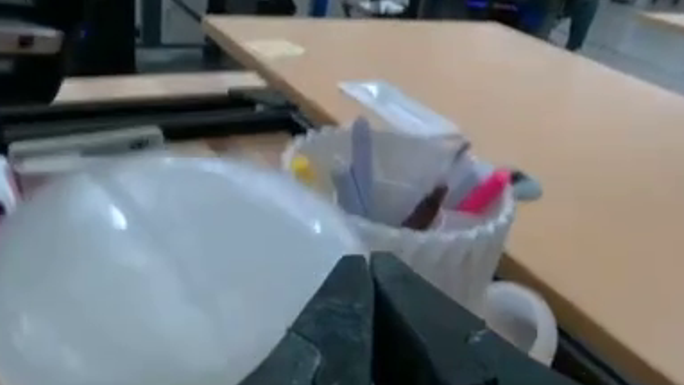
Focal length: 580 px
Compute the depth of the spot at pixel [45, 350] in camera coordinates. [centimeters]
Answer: 10.7
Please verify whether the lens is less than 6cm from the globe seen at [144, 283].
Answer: No.
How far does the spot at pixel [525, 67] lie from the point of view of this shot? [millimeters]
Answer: 1064
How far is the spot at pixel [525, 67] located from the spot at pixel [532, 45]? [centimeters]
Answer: 21.9
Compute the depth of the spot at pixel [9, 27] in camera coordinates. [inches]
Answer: 7.2
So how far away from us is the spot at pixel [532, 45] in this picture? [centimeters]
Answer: 125.2
